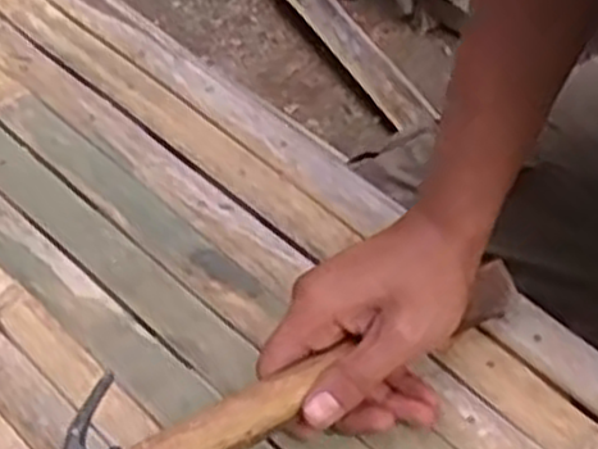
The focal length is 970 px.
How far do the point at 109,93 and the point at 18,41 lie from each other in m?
0.082

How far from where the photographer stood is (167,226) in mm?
591

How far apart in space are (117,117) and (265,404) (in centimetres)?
24.8

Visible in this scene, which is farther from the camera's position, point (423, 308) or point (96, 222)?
point (96, 222)

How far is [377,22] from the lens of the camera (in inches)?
54.02

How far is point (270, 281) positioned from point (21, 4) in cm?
30.1

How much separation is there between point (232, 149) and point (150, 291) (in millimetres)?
112

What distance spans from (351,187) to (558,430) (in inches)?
7.52

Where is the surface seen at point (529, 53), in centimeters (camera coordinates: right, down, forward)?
(11.5, -8.6, 47.5)

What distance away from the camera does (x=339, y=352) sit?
19.20 inches

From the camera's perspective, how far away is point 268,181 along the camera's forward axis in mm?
607

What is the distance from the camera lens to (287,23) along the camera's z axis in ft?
4.482

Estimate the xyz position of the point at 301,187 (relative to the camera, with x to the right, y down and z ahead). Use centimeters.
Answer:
(0.2, -2.3, 60.1)

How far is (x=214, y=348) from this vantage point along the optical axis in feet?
1.767

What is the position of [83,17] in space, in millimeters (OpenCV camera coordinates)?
(-153, -148, 705)

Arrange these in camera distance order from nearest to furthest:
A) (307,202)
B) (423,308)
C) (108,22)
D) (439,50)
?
(423,308), (307,202), (108,22), (439,50)

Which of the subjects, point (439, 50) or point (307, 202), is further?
point (439, 50)

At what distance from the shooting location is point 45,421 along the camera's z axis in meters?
0.523

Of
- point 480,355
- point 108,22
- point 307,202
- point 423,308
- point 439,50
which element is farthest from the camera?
point 439,50

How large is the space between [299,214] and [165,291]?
0.300 feet

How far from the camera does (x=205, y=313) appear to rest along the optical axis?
1.801 feet

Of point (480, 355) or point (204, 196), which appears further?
point (204, 196)

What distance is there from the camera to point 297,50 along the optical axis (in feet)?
4.397
